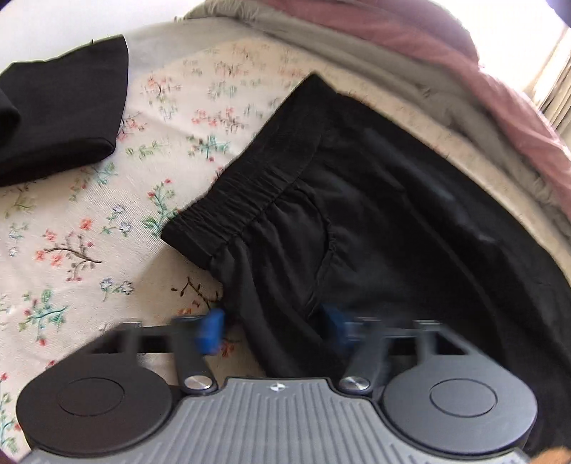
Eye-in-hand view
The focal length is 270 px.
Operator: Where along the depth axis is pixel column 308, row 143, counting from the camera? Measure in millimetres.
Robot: 204 mm.
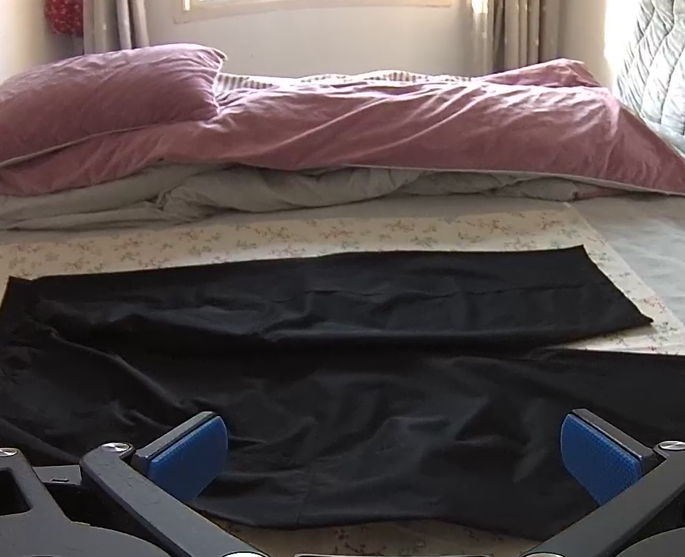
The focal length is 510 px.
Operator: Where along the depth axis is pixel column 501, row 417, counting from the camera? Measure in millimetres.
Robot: 467 mm.
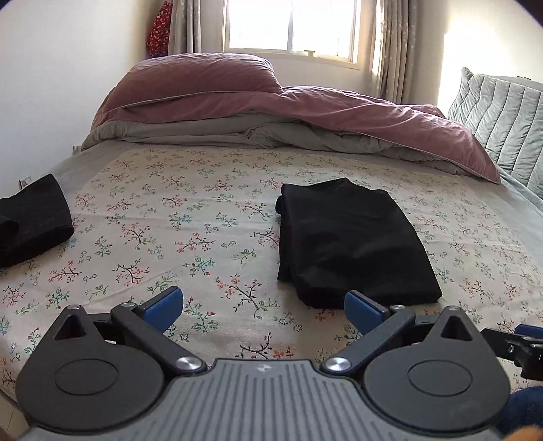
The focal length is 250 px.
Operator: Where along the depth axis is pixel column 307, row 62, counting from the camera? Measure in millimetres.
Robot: 2051 mm.
